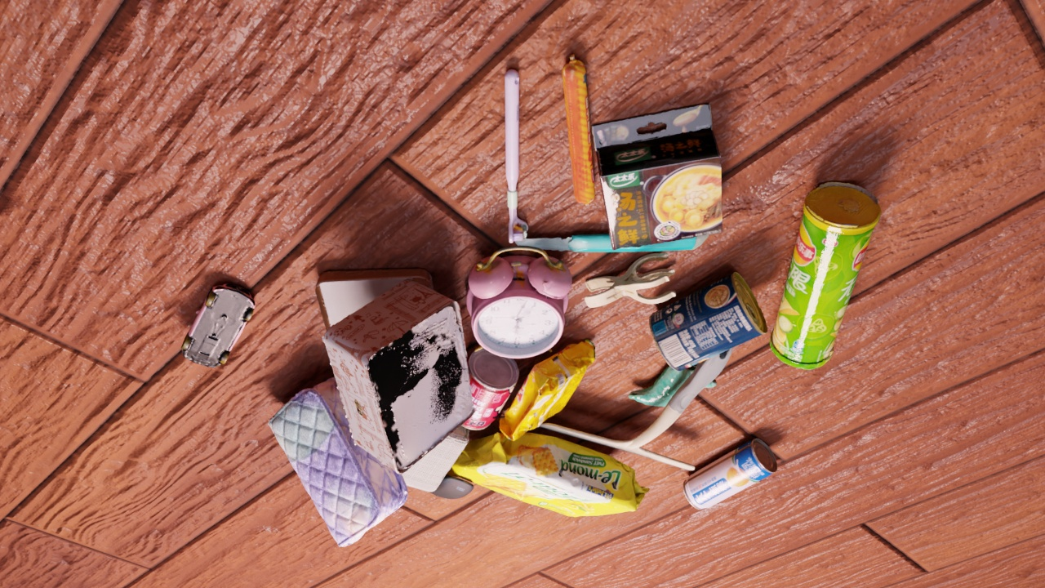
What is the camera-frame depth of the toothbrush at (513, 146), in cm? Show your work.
Edge pixels: (511, 69), (518, 241)
Actual span across the view ~ 16.7 cm
Span in pixels = sqrt((518 - 511)**2 + (241 - 69)**2) = 172 px
Focal length ~ 750 px
Depth = focal length * actual span / span in pixels = 750 * 16.7 / 172 = 72.8 cm
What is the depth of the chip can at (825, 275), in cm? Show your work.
Edge pixels: (850, 183), (785, 364)
Actual span across the view ~ 20.7 cm
Span in pixels = sqrt((850 - 785)**2 + (364 - 183)**2) = 192 px
Depth = focal length * actual span / span in pixels = 750 * 20.7 / 192 = 80.9 cm
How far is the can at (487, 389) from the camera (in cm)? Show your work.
Edge pixels: (483, 348), (476, 430)
Actual span across the view ~ 10.3 cm
Span in pixels = sqrt((483 - 476)**2 + (430 - 348)**2) = 82 px
Depth = focal length * actual span / span in pixels = 750 * 10.3 / 82 = 94.2 cm
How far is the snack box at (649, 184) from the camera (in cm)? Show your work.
Edge pixels: (649, 114), (672, 241)
Actual span across the view ~ 12.6 cm
Span in pixels = sqrt((672 - 649)**2 + (241 - 114)**2) = 129 px
Depth = focal length * actual span / span in pixels = 750 * 12.6 / 129 = 73.3 cm
